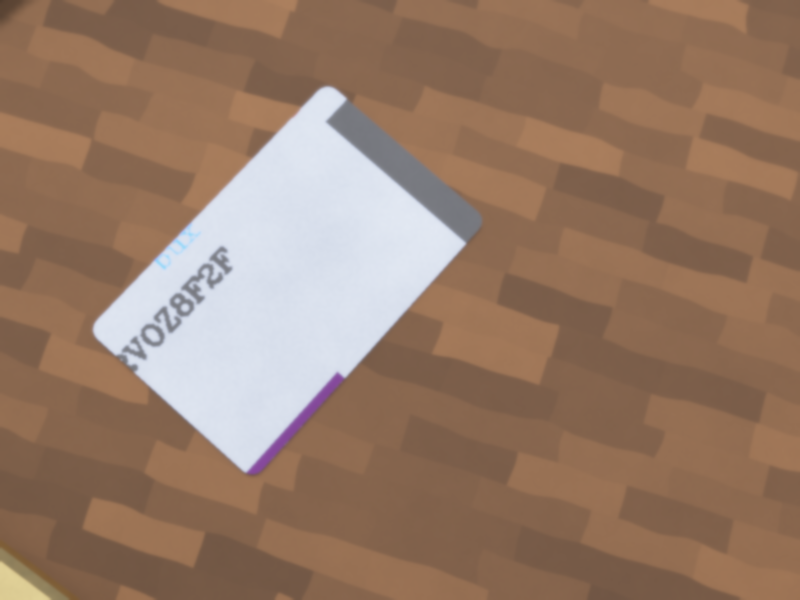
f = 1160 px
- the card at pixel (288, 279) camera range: 11.2 in
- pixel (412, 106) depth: 11.7 in
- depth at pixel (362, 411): 11.0 in
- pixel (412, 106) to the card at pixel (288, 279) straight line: 2.2 in
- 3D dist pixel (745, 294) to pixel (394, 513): 4.1 in
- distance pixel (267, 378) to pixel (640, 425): 3.6 in
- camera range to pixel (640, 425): 11.2 in
